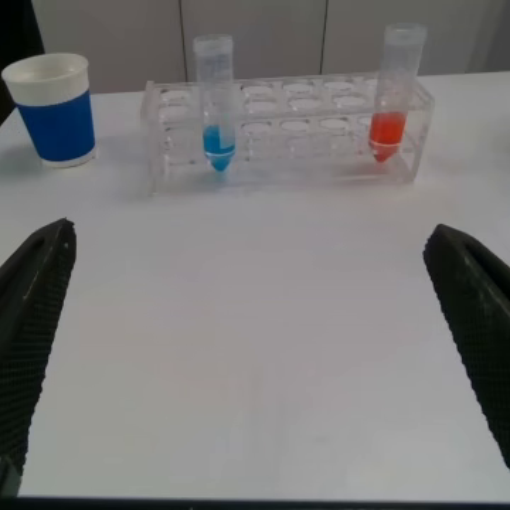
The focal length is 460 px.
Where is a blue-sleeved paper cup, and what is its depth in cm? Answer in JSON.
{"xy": [63, 121], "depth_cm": 42.7}
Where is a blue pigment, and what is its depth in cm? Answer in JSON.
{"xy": [220, 155], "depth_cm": 39.6}
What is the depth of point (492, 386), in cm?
8.9
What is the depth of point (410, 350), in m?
0.274
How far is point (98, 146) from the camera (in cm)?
49.4
